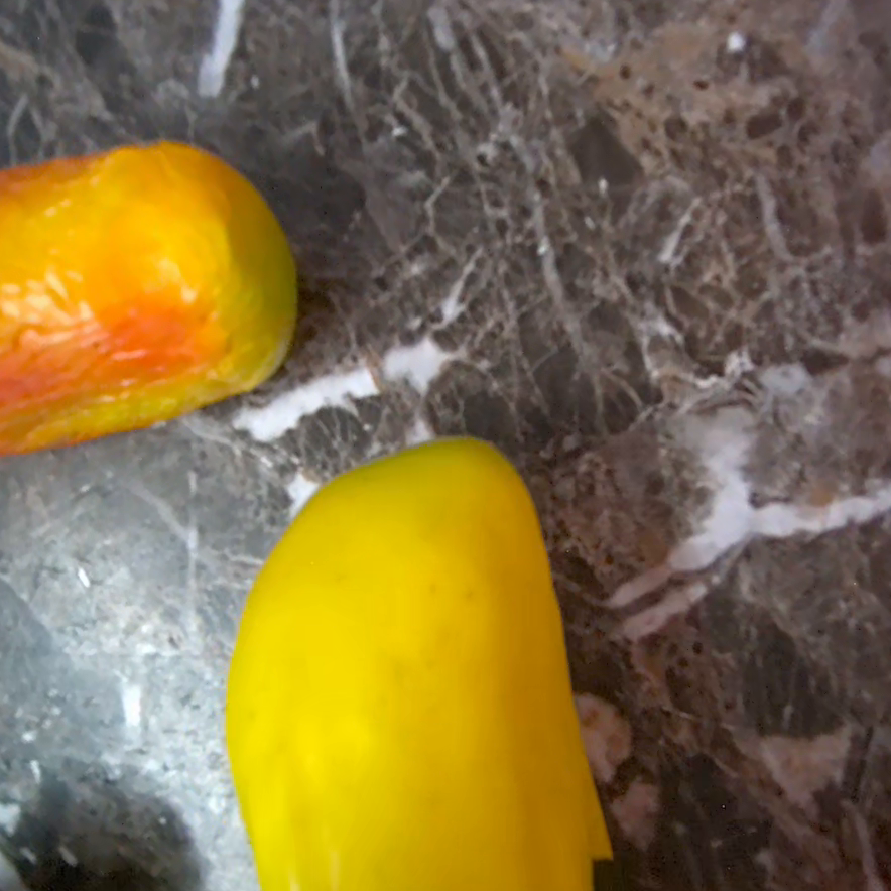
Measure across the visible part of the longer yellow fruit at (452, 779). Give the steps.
Real span ≈ 4.2 cm
Opposite edges: (245, 820), (583, 754)
Span in the image = √((583 - 245)² + (820 - 754)²) = 344 px
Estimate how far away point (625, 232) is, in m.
0.114
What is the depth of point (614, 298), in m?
0.114
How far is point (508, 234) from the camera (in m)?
0.115
